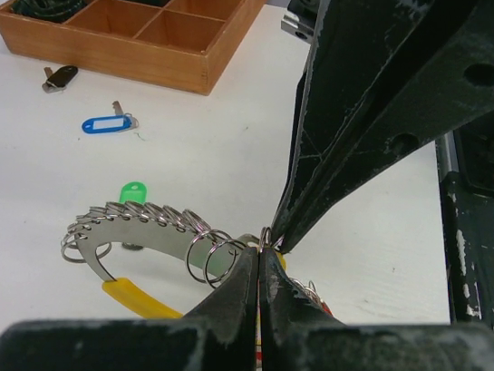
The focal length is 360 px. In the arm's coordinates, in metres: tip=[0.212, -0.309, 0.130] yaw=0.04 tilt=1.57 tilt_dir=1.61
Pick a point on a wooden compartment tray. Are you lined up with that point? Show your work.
Wooden compartment tray: at (161, 55)
Where the gripper would land if lowered vertically: (254, 348)
Gap right in the picture ≈ -0.105 m
Gap up in the picture ≈ 0.292 m
Picture right, in the arm's axes = (cos(yaw), sin(yaw)) = (cos(0.04), sin(0.04)) = (0.999, 0.040)
Picture up, in the arm's axes = (-sin(yaw), cos(yaw)) = (-0.040, 0.999)
Move = gap right · picture right + gap up · picture up = -0.105 · (0.999, 0.040) + 0.292 · (-0.040, 0.999) = (-0.117, 0.288) m
Goal = tip + move = (0.212, -0.309) + (-0.117, 0.288) = (0.095, -0.021) m
Distance to move = √((-0.117)² + 0.288²) = 0.311 m
Lined up (within 0.02 m)? 0.311 ≥ 0.02, so no
